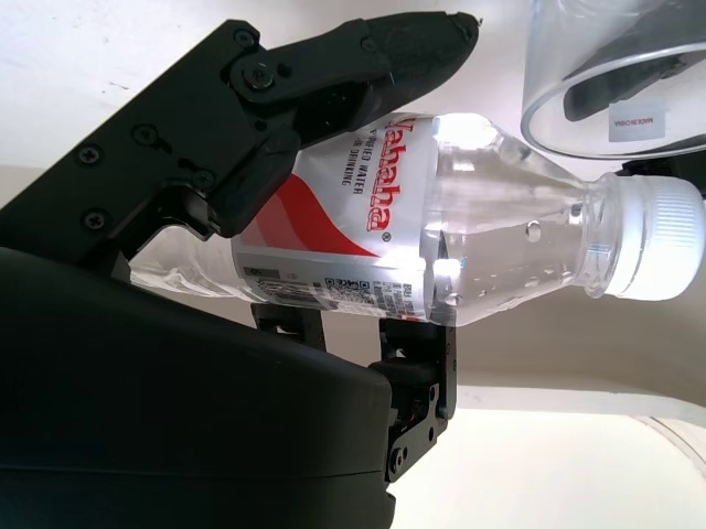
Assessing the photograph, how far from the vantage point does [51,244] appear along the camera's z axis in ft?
0.207
